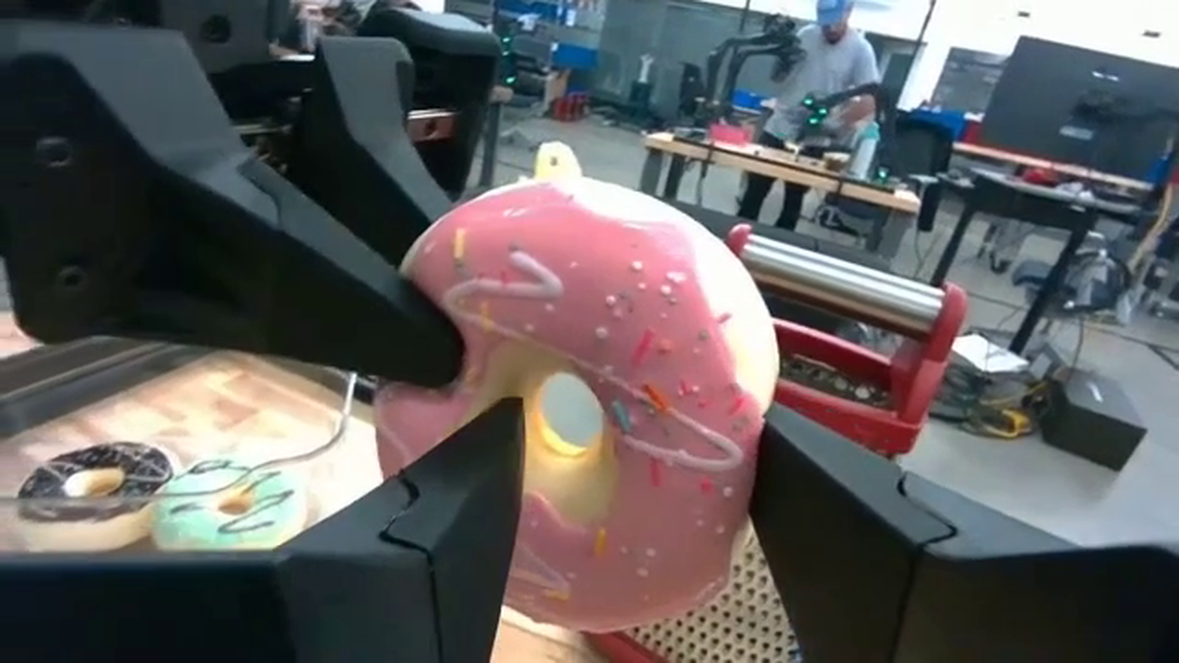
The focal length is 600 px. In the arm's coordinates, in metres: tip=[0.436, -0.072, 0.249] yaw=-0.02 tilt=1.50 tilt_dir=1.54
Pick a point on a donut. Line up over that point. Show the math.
Donut: at (586, 286)
Where the gripper would land: (646, 430)
Offset right in the picture ≈ -0.014 m
Offset up in the picture ≈ -0.005 m, after correcting for the viewing angle (in raw pixels, the point is above the landing spot)
Picture right, in the arm's axes = (cos(yaw), sin(yaw)) = (cos(-0.02), sin(-0.02)) = (1.000, -0.020)
Picture up, in the arm's axes = (-sin(yaw), cos(yaw)) = (0.020, 1.000)
Move = offset right × picture right + offset up × picture up = -0.014 × (1.000, -0.020) + (-0.005) × (0.020, 1.000) = (-0.014, -0.005) m
Target = tip + move = (0.436, -0.072) + (-0.014, -0.005) = (0.422, -0.077) m
Distance to move = √((-0.014)² + (-0.005)²) = 0.015 m
Already lined up (within 0.02 m)? 0.015 < 0.02, so yes
